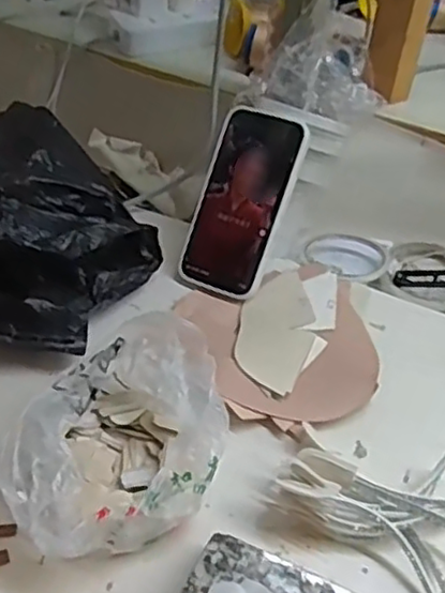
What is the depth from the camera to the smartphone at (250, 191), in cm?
65.2
